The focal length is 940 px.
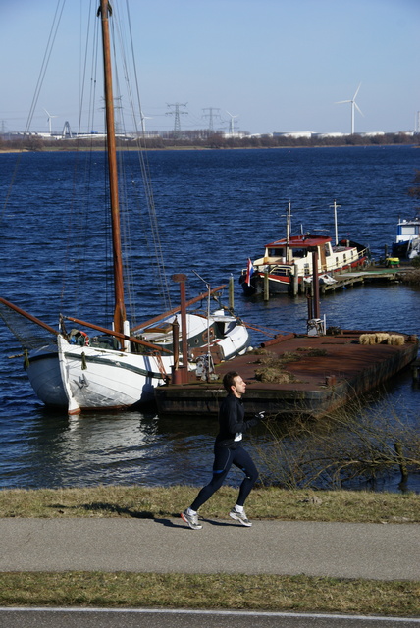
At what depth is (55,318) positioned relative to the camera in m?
46.5

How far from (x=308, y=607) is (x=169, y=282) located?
51.3 metres

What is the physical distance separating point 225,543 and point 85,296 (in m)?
42.6

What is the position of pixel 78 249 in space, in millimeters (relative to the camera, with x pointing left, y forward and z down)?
(10450, 75375, -5127)

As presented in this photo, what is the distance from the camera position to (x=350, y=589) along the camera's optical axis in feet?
32.9

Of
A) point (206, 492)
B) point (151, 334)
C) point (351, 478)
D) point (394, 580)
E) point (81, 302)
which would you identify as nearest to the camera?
point (394, 580)

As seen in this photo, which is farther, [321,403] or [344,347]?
[344,347]

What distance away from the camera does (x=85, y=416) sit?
96.2ft

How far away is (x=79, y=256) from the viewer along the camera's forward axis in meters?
71.1

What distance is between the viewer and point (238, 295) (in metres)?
55.8

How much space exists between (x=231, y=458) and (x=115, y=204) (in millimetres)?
19135

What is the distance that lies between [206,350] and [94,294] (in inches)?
918

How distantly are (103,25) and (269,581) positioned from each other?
952 inches

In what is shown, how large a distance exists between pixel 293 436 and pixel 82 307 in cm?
3116

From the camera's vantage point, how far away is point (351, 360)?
31.0m

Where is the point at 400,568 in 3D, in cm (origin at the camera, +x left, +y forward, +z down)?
(-216, 1070, 288)

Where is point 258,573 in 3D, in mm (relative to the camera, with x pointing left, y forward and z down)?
(-547, 10641, 2923)

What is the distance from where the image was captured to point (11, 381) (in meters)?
34.6

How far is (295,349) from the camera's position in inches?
1298

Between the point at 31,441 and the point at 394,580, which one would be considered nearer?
the point at 394,580

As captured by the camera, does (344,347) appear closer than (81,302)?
Yes

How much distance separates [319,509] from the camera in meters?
13.3

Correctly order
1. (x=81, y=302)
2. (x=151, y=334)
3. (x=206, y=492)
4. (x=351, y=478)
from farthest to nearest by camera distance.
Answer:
(x=81, y=302)
(x=151, y=334)
(x=351, y=478)
(x=206, y=492)
